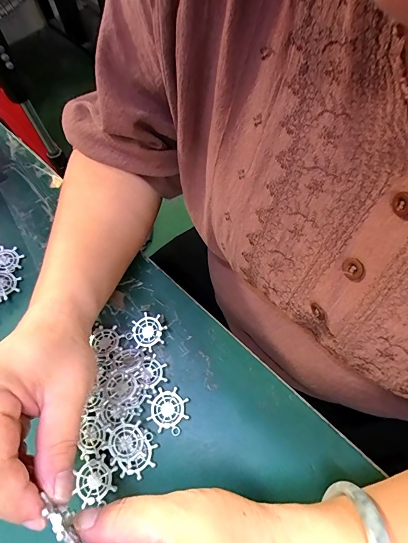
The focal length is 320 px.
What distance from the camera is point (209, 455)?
0.239 m

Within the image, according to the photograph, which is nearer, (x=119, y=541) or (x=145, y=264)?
(x=119, y=541)

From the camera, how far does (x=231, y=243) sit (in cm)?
25.2

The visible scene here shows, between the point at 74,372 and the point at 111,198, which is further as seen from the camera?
the point at 111,198

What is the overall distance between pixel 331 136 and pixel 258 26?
0.073 metres

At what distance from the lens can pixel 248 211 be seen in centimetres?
22.3

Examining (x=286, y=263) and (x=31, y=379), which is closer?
(x=31, y=379)

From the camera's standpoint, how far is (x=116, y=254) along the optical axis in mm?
266

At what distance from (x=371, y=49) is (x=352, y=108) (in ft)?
0.082

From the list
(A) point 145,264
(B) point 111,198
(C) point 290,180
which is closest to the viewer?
(C) point 290,180

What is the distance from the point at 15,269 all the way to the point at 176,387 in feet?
0.636

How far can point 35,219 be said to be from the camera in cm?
34.4

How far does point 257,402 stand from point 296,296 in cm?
9.3

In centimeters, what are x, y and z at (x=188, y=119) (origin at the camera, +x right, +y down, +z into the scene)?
(-1.1, -10.6, 22.7)

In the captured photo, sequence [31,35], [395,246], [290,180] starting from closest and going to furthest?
[395,246] → [290,180] → [31,35]

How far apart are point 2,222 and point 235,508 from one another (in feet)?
1.112

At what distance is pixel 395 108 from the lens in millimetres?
153

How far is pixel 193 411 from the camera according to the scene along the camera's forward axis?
0.825ft

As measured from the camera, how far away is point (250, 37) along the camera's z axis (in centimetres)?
18.2

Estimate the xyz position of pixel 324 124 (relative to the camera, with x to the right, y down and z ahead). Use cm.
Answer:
(6.5, -8.0, 17.6)

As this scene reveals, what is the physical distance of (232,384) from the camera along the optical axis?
0.851ft

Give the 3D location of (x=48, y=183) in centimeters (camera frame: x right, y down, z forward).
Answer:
(-17.7, -10.1, 36.8)

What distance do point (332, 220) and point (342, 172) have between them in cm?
2.8
